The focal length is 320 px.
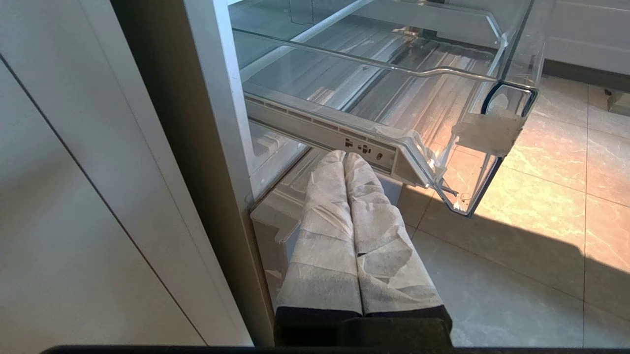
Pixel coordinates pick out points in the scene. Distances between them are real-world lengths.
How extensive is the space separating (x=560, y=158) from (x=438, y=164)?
1760 mm

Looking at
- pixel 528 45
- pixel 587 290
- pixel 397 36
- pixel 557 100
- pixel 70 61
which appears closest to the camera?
pixel 70 61

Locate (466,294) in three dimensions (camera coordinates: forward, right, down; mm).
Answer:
(1147, 548, 410)

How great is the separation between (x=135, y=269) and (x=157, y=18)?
0.21 meters

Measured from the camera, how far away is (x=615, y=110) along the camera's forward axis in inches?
75.35

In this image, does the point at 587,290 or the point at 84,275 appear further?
the point at 587,290

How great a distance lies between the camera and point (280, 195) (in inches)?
15.33

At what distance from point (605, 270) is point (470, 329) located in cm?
62.5

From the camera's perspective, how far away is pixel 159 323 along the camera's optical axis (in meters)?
0.35

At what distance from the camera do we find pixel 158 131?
0.25 metres

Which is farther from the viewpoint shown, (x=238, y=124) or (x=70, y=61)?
(x=238, y=124)

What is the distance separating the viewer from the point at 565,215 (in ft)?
4.55

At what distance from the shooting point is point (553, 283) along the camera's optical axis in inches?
46.17

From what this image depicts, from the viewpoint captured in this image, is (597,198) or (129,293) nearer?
(129,293)

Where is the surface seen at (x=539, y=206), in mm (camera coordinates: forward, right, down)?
(1421, 1009, 115)

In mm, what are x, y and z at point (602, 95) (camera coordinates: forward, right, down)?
(2043, 1862, -555)

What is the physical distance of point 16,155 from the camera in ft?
0.59

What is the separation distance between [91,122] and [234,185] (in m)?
0.15

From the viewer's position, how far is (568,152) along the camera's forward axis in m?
1.67

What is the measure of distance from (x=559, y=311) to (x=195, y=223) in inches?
51.68

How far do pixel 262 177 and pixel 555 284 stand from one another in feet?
4.26

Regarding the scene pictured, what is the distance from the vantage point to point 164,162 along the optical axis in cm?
26.6

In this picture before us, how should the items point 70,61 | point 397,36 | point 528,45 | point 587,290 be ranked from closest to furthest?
1. point 70,61
2. point 528,45
3. point 397,36
4. point 587,290
